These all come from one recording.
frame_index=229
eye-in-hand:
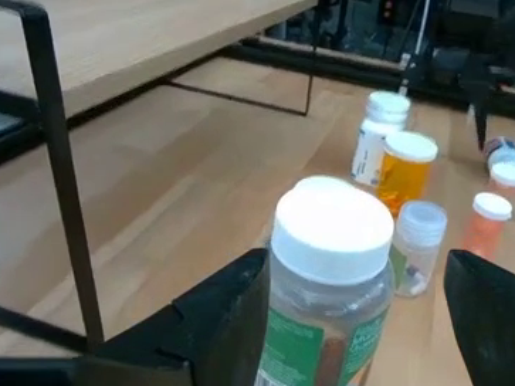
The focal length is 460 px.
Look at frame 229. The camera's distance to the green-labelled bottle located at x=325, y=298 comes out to 181 mm.
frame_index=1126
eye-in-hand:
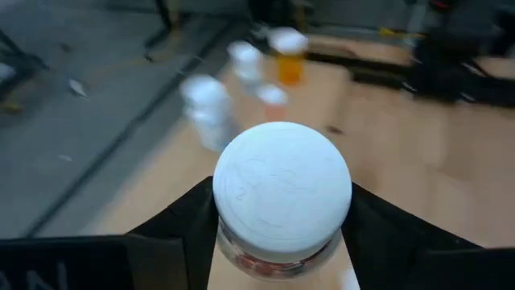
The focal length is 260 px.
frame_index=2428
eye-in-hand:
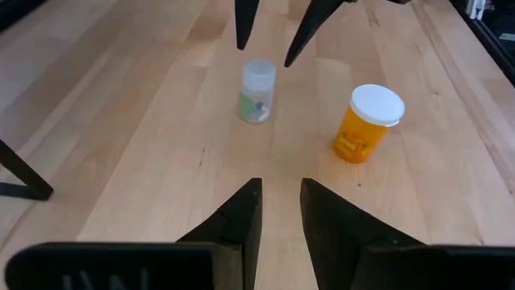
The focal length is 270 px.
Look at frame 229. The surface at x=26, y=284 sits 299 mm from the camera.
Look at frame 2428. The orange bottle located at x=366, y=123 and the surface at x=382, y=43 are 245 mm apart.
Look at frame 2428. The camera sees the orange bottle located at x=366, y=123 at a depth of 226 mm.
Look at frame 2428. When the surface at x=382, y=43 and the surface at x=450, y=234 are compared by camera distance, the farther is the surface at x=382, y=43.
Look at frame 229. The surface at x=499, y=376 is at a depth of 77 mm.
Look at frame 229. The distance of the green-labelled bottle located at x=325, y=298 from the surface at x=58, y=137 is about 124 mm.
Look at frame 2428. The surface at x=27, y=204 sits 211 mm from the camera.
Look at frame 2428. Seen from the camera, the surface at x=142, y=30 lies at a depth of 375 mm.
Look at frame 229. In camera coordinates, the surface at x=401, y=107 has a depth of 400 mm.
